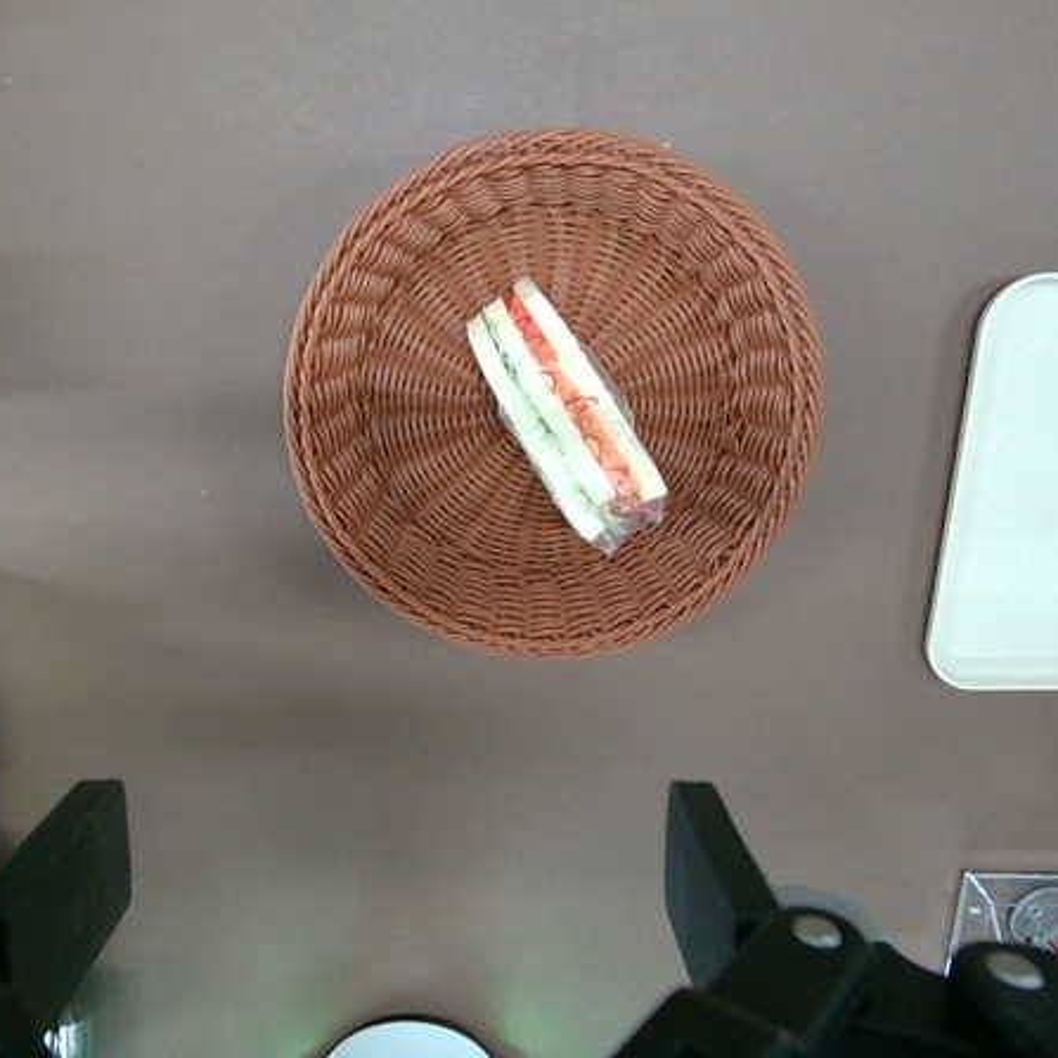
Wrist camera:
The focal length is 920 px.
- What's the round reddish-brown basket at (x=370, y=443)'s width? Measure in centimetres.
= 29.1
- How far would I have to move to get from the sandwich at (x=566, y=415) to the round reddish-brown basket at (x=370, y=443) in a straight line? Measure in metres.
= 0.142
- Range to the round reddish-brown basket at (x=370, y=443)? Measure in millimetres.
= 552
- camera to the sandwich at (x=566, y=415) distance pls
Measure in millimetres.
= 461
